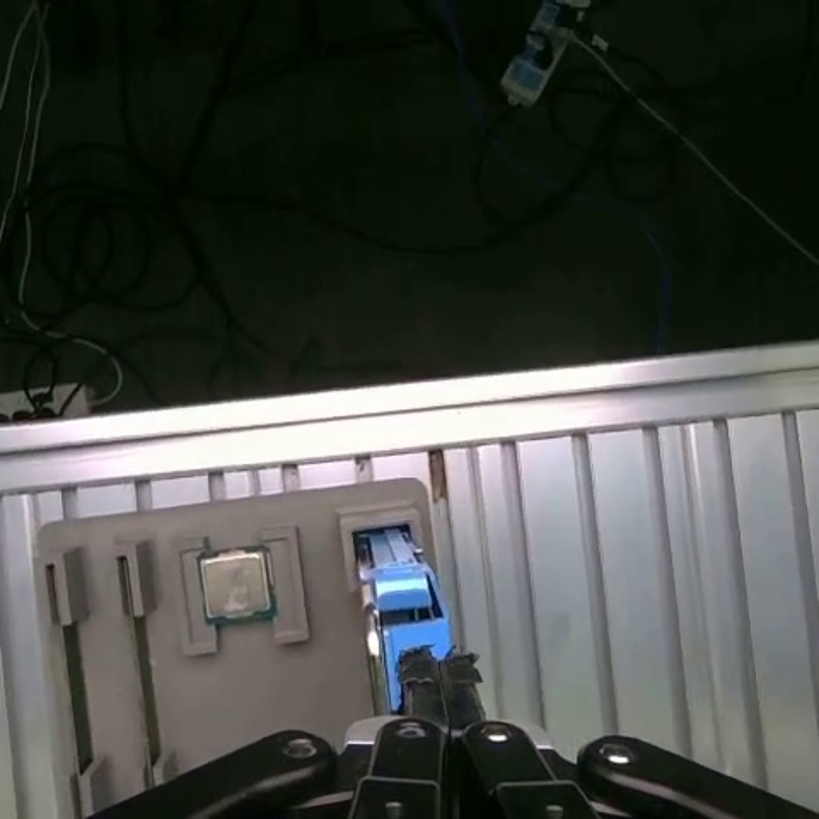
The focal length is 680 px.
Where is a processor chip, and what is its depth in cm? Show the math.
Position in the image: (238, 587)
Edge pixels: (232, 549), (241, 620)
Apparent size = √((241 - 232)² + (620 - 549)²) = 72 px
Real size ≈ 3.7 cm
Distance = focal length × real size / apparent size = 680 × 3.7 / 72 = 34.9 cm
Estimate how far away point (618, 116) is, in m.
1.224
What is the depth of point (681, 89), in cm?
122.9
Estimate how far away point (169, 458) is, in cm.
36.5
